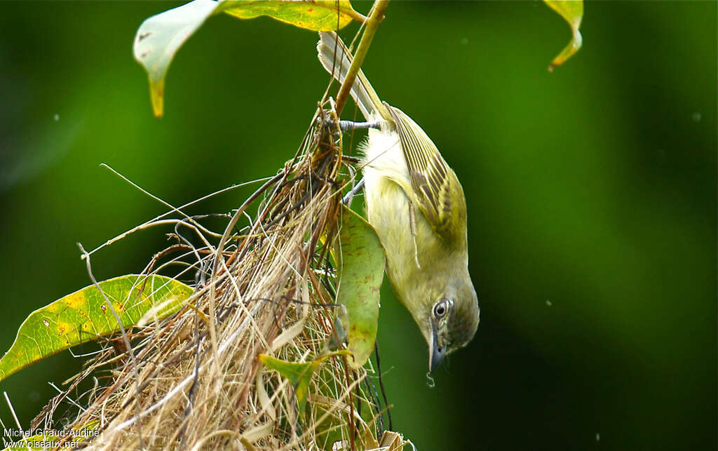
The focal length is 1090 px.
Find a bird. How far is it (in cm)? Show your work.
Pixel: (414, 212)
Opposite edges: (331, 31), (460, 344)
Span in pixels = sqrt((460 - 331)^2 + (344 - 31)^2) = 339 px
True span: about 11.5 cm
Distance = focal length * true span / span in pixels = 1090 * 11.5 / 339 = 37.0 cm
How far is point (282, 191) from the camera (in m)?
0.267
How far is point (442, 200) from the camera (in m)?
0.373
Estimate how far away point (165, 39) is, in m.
0.222
